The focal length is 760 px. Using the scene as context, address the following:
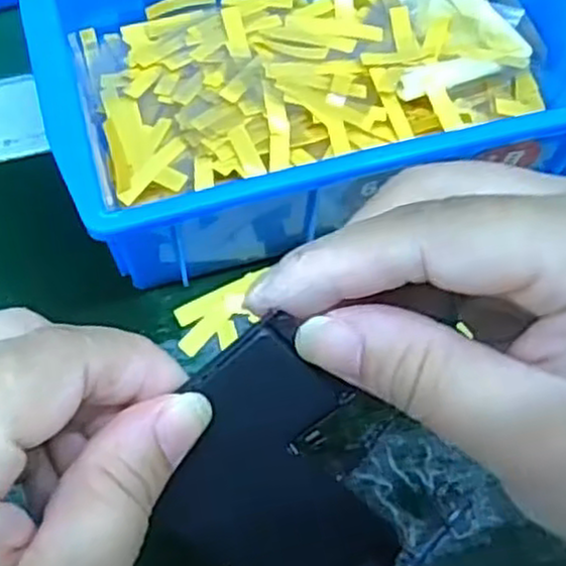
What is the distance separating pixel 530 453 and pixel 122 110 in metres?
0.21

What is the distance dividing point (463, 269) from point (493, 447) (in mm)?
35

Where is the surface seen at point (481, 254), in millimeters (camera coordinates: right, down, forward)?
(38, -5, 146)

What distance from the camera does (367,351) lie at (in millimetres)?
161

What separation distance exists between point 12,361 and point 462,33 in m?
0.24

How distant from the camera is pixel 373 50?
12.15 inches

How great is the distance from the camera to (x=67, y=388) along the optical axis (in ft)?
0.47

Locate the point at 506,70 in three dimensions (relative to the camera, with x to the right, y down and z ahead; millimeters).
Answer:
(86, -82, 297)

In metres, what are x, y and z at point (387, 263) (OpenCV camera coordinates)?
(0.021, -0.004, 0.152)

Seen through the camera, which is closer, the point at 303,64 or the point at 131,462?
the point at 131,462

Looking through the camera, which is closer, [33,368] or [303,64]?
[33,368]

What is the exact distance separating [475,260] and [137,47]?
205 millimetres

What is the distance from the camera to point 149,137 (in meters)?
0.29

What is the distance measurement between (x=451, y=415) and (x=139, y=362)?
0.07m

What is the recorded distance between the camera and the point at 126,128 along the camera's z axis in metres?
0.29

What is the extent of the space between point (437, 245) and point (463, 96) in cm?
17.6

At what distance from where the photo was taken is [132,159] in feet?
0.94

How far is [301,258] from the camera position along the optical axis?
158mm

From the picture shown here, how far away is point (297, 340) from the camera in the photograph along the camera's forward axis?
16.7cm

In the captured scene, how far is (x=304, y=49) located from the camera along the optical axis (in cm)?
29.7
